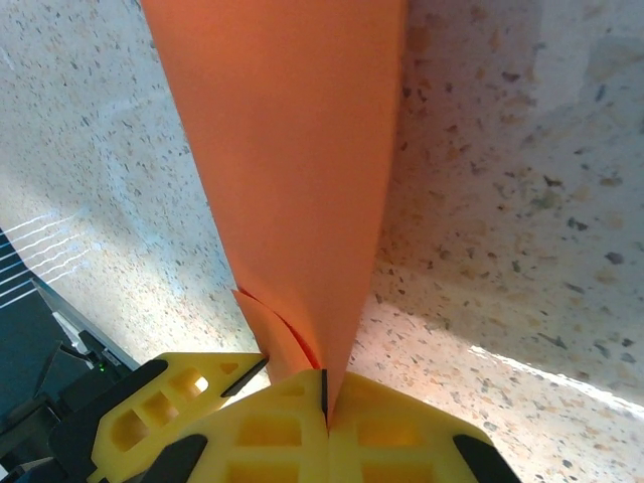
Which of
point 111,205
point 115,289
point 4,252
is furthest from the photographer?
point 4,252

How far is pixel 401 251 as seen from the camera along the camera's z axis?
9.2 cm

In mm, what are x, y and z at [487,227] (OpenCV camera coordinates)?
(31, -3, 75)

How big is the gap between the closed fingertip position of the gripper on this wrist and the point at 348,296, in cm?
2.7

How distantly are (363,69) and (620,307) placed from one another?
62mm

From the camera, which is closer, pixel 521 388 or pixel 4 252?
pixel 521 388

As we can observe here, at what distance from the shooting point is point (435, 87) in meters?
0.068

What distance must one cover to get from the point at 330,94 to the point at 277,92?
0.016 metres

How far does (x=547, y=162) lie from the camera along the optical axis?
0.063m

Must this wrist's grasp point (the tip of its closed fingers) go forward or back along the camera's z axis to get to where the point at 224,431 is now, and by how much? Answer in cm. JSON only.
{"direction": "back", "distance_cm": 2.9}

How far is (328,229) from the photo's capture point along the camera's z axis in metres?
0.100

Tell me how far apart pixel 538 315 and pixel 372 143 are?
0.157 feet

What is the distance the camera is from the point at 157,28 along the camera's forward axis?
4.20 inches

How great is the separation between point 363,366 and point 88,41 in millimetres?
147

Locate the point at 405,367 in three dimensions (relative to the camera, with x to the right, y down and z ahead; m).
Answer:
(0.024, 0.036, 0.115)

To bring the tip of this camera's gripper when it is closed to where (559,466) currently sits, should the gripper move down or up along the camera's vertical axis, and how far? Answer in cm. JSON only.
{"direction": "down", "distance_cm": 1.9}

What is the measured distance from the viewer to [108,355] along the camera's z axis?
0.486 m

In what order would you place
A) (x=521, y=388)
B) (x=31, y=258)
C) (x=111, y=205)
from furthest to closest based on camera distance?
(x=31, y=258)
(x=111, y=205)
(x=521, y=388)

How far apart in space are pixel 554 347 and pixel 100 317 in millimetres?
440

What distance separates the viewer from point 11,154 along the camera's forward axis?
0.984 ft

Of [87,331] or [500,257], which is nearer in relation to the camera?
[500,257]

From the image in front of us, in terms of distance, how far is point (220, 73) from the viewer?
9.9cm

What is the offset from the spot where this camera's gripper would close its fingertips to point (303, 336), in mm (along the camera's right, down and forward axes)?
(-8, -3, 43)

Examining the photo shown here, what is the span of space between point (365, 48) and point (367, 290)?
0.195 ft

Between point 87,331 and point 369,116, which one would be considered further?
point 87,331

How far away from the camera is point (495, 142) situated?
6.6cm

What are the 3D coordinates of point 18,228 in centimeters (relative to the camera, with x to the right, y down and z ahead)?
(-37.0, -2.0, 47.3)
